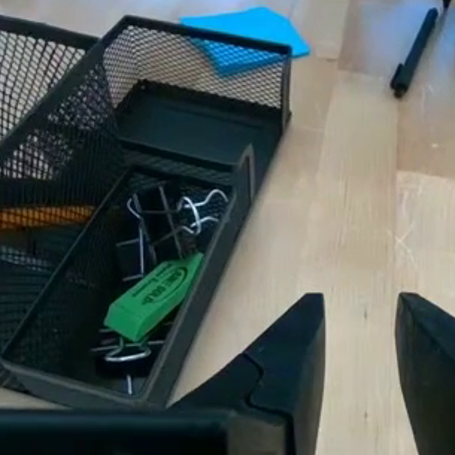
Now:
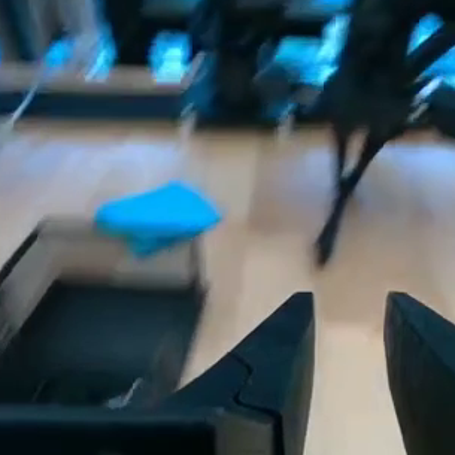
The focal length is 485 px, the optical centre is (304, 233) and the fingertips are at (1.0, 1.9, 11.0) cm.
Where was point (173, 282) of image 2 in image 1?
[259, 101]
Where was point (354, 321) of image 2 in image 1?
[443, 174]
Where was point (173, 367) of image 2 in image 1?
[251, 185]
